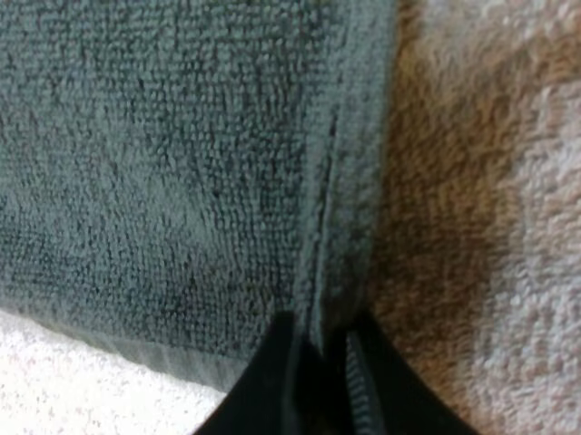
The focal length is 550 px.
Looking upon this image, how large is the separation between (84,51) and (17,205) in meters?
0.048

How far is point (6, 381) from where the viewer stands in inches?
7.34

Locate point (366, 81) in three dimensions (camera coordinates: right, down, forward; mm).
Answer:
(13, -28, 106)

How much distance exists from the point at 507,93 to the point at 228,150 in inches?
2.25

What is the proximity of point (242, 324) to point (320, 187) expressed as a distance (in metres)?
0.042

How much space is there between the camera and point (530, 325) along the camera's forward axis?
0.110 m

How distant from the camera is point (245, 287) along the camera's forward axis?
13.0 centimetres

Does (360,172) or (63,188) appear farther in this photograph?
(63,188)

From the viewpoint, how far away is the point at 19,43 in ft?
0.428

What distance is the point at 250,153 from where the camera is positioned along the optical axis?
11.9 centimetres

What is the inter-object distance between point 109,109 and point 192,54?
26 millimetres

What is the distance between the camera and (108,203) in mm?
138

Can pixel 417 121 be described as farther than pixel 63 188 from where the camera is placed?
No

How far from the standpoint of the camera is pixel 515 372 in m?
0.114

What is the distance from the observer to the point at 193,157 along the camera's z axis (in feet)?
0.409

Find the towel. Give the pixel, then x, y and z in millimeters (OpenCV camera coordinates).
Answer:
(164, 163), at (-31, -14, 128)

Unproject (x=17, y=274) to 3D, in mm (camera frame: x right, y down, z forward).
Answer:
(-78, 13, 156)
